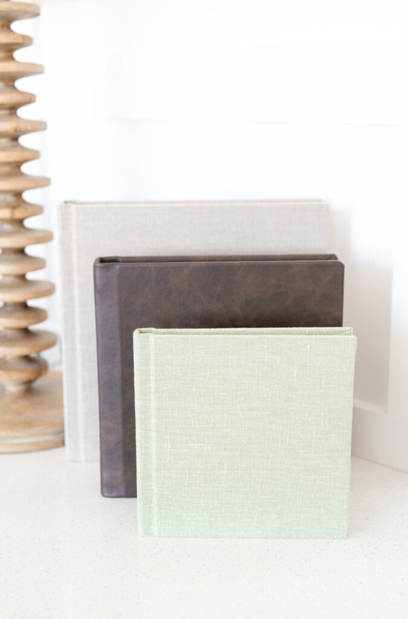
The distance of the linen book cover seen at (153, 240) from the book spine seen at (69, 333) is about 0.5 ft.
The actual distance between point (129, 502) and the sage green linen photo album seen at (243, 431) is close to 0.6 ft.
From point (80, 321) to point (174, 444) it is 0.8 ft.
The distance between the lens and the sage green linen photo album seen at (243, 431) is 3.8 ft.
The depth of the book spine seen at (69, 333) is 4.3 ft.
